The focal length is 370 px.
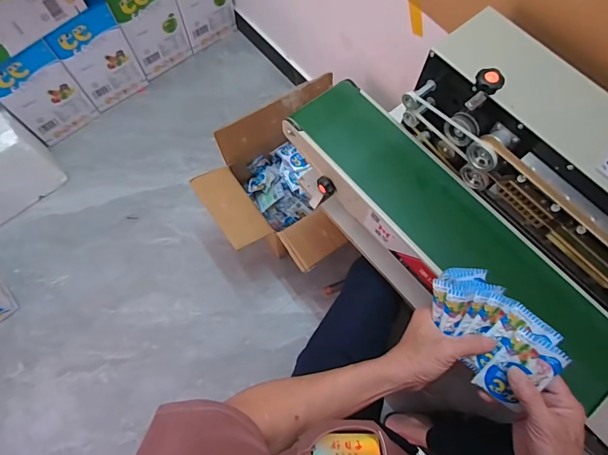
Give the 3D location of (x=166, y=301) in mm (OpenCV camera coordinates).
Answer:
(-431, 232, 1175)

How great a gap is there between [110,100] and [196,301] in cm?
83.0

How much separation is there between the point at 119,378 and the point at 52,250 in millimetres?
472

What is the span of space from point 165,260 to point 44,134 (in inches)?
24.28

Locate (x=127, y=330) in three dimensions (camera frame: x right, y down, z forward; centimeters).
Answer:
(-54.1, 31.6, 114.6)

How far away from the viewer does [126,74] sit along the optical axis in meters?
1.341

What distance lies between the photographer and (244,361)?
3.688ft

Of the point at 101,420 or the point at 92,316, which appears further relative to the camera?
the point at 92,316

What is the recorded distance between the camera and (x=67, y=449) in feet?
3.384

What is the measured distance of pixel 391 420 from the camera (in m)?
1.034

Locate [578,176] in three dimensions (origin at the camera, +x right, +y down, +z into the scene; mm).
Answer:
(387, -72, 528)

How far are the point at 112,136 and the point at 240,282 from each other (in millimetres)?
741

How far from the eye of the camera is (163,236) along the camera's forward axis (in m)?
1.247

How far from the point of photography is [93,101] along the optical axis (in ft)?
4.395

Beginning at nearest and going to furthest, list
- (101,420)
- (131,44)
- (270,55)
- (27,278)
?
(101,420)
(27,278)
(131,44)
(270,55)

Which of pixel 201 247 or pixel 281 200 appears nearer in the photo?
pixel 281 200

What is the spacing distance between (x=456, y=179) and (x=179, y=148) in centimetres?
105.2

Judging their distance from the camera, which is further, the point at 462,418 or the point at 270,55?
the point at 270,55

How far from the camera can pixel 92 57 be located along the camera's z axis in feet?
4.020

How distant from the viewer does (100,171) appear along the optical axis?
133.1 centimetres

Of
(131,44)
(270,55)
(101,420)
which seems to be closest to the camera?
(101,420)

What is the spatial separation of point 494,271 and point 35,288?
1273 mm

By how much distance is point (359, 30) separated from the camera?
3.234 feet
